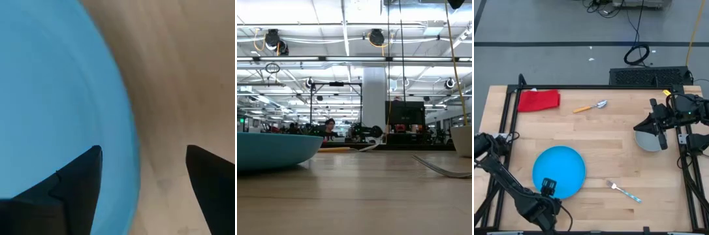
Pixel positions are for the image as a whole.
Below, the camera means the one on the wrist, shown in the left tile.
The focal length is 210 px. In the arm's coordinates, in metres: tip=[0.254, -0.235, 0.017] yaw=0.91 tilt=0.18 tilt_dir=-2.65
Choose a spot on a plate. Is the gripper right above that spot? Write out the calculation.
Plate: at (2, 98)
Where the gripper would land: (150, 135)
Error right in the image: about -0.108 m
Error up in the image: about 0.021 m
Image right, in the arm's axes = (cos(yaw), sin(yaw)) = (cos(0.91), sin(0.91)) = (0.614, 0.790)
Image up, in the arm's axes = (-sin(yaw), cos(yaw)) = (-0.790, 0.614)
Move = error right * image right + error up * image up = -0.108 * (0.614, 0.790) + 0.021 * (-0.790, 0.614) = (-0.083, -0.072) m
Goal = tip + move = (0.254, -0.235) + (-0.083, -0.072) = (0.171, -0.307) m
Distance to move = sqrt((-0.083)^2 + (-0.072)^2) = 0.110 m
Lined up (within 0.02 m)? 0.110 >= 0.02, so no
